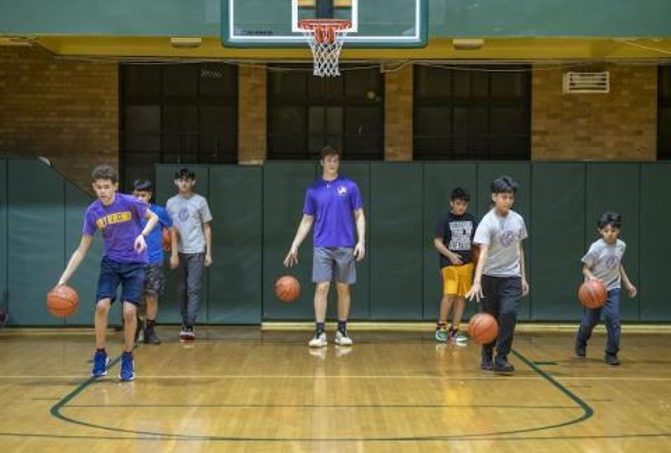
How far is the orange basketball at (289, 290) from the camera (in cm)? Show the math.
Edges: (287, 275), (287, 302)
True span ≈ 32.1 cm
Span in the image = 302 − 275 = 27 px
Focal length ≈ 1120 px
Depth = focal length × true span / span in the image = 1120 × 32.1 / 27 = 1331.6 cm
